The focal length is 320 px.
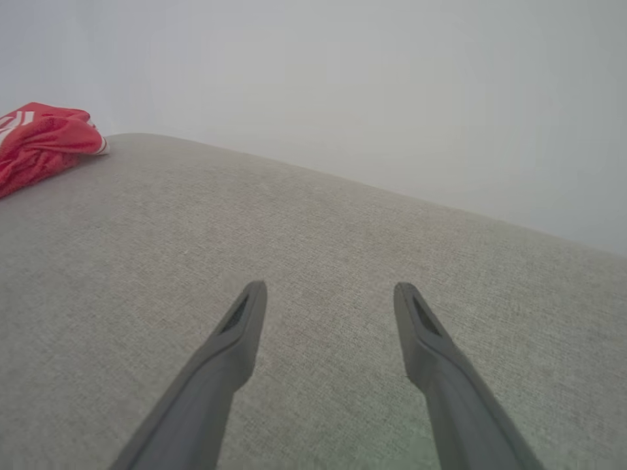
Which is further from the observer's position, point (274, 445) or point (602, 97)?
point (602, 97)

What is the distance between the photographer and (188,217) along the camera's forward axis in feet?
0.90

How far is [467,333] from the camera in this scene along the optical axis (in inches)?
6.53

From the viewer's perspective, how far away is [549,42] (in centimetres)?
30.2

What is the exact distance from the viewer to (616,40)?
0.27m

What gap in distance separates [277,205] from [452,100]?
25.4 cm

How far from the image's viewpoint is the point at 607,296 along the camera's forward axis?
187 mm

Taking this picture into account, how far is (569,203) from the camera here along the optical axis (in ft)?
1.19

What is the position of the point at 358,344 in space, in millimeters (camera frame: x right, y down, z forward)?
(23, 56, 164)

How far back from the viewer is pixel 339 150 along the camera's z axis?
19.38 inches

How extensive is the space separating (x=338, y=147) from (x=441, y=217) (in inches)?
10.34

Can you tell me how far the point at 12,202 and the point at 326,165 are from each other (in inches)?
15.08

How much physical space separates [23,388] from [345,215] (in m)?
0.22

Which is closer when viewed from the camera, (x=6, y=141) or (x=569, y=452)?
(x=569, y=452)

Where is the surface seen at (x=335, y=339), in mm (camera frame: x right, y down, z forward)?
(11, 54, 167)

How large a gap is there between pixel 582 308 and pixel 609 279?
0.04m

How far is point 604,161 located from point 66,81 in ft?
3.44

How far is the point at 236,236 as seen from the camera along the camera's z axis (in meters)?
0.25

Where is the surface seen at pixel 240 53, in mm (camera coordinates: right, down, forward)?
(-113, -284, 506)

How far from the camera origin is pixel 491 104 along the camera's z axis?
35.7cm

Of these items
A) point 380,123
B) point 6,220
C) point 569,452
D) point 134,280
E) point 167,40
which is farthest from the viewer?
point 167,40

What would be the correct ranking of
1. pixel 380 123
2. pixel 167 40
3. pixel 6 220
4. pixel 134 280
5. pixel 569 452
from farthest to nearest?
pixel 167 40, pixel 380 123, pixel 6 220, pixel 134 280, pixel 569 452
